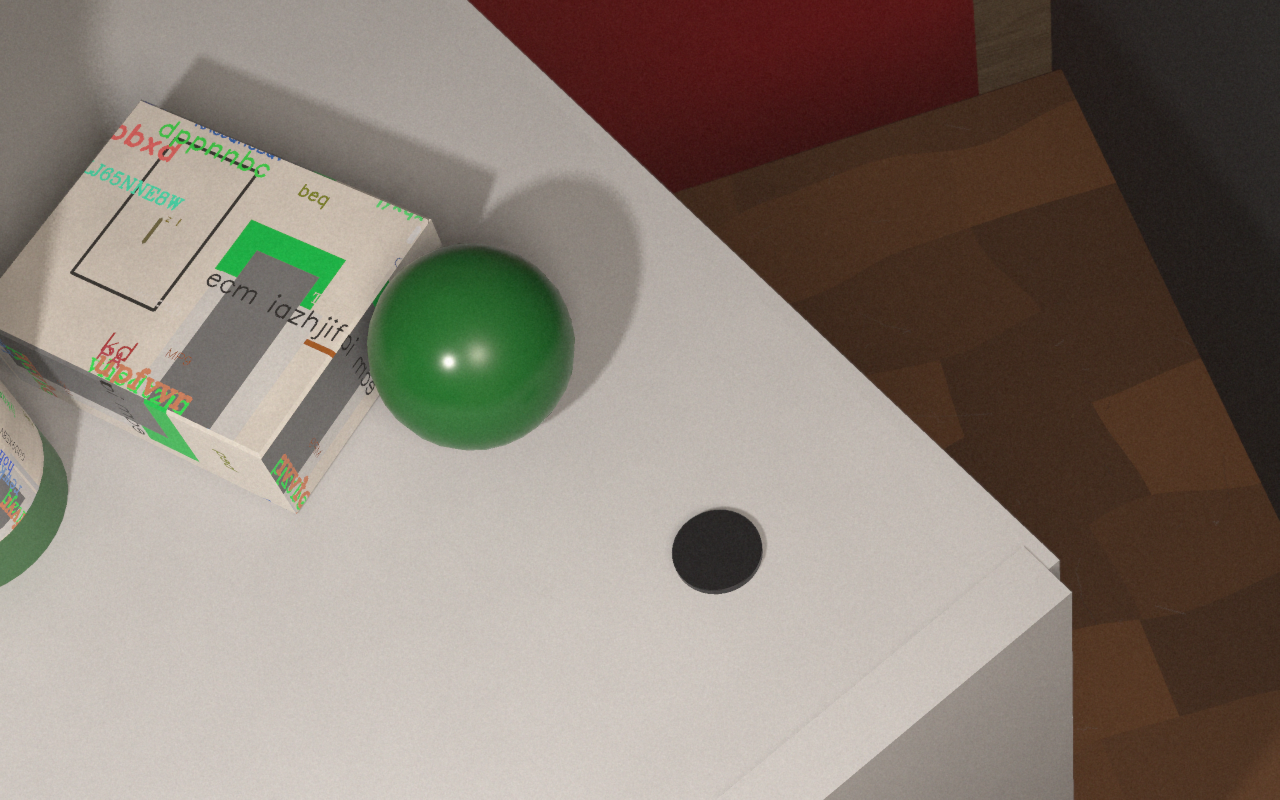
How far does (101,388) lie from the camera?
52.1 cm

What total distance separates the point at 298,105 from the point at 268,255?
0.237ft

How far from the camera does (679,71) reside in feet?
3.847

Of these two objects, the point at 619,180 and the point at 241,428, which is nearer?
the point at 241,428

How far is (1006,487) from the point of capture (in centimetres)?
84.8

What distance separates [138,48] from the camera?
0.604 meters

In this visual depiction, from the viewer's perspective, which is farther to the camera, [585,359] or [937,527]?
[585,359]

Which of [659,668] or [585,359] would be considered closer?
[659,668]

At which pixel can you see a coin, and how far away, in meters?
(717, 551), 0.497 meters

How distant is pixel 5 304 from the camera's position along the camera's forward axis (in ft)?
1.744

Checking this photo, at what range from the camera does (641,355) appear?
1.734 ft

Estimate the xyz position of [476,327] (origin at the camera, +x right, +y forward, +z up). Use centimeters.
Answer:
(-3.5, 48.7, 1.6)

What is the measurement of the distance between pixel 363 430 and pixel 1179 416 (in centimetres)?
41.7

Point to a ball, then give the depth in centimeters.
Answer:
(471, 346), 48.6 centimeters

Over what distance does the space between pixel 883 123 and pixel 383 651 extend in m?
0.805

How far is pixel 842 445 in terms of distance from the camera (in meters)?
0.508

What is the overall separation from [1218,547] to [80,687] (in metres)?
0.459

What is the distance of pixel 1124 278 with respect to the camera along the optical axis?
885 mm

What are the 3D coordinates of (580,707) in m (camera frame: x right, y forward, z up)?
(-0.013, 0.486, -0.066)
